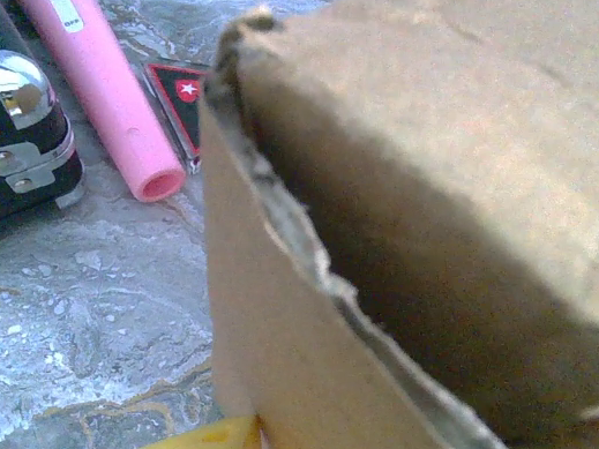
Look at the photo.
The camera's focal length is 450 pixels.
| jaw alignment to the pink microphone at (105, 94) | 8.3 centimeters to the left, then 5.7 centimeters up |
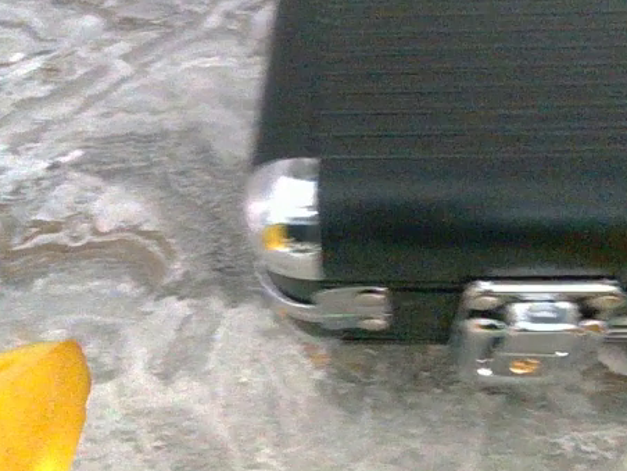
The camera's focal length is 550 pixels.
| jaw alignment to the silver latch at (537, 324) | 3.2 centimeters to the right, then 0.5 centimeters up |
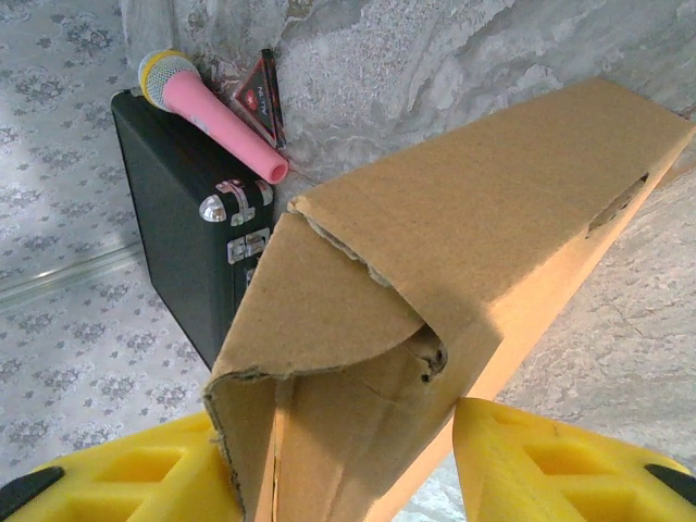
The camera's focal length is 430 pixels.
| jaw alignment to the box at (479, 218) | 2.4 centimeters to the right, then 4.4 centimeters up |
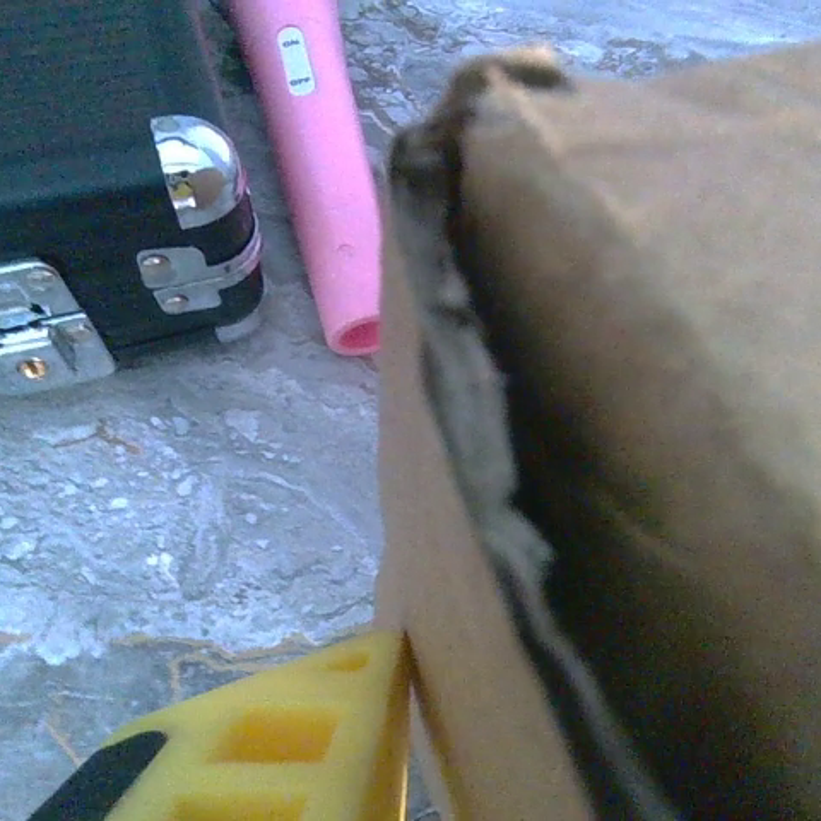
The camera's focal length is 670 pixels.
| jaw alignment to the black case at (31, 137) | 8.1 centimeters to the left, then 6.4 centimeters up |
